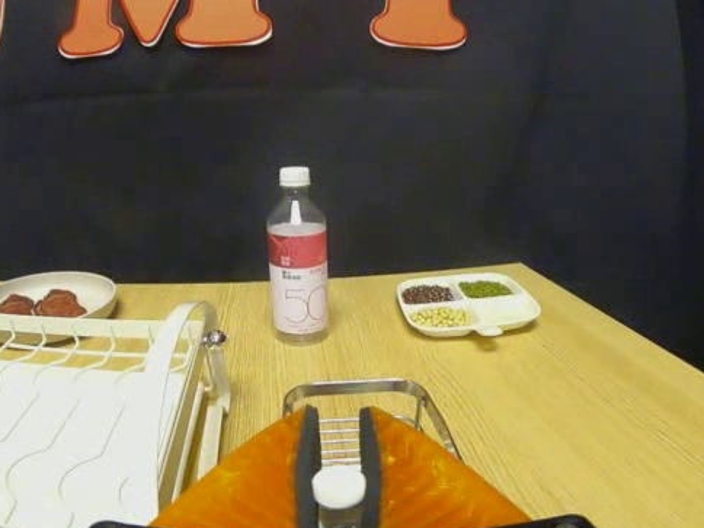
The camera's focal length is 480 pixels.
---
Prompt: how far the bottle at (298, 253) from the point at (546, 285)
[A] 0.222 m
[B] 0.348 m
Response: [B] 0.348 m

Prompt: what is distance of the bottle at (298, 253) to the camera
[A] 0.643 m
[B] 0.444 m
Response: [B] 0.444 m

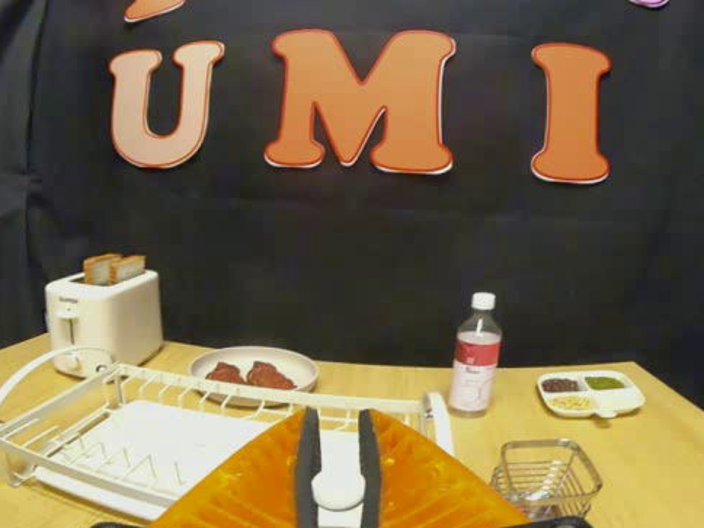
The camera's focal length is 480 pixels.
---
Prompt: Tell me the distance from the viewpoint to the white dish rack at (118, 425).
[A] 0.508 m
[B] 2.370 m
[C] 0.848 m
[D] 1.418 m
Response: [A] 0.508 m

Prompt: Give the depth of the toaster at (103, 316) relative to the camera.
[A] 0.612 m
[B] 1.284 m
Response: [A] 0.612 m

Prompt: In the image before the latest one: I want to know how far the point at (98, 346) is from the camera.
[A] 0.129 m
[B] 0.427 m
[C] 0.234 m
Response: [B] 0.427 m

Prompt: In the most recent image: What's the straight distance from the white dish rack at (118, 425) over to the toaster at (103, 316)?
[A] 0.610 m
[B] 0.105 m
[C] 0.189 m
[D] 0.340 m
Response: [C] 0.189 m

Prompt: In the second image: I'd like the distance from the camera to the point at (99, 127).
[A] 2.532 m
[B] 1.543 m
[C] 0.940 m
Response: [C] 0.940 m

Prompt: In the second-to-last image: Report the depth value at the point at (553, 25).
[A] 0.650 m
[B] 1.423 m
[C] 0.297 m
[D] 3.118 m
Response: [A] 0.650 m

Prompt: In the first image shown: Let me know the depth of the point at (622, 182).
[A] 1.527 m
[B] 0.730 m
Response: [B] 0.730 m

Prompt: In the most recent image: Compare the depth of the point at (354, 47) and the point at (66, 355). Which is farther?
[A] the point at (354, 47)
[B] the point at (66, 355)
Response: [A] the point at (354, 47)

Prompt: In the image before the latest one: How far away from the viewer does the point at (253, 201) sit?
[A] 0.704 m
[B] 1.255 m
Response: [A] 0.704 m

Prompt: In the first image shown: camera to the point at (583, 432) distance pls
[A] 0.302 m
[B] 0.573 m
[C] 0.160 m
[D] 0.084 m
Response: [A] 0.302 m

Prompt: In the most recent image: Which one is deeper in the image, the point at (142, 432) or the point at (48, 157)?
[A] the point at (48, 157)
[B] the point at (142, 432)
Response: [A] the point at (48, 157)

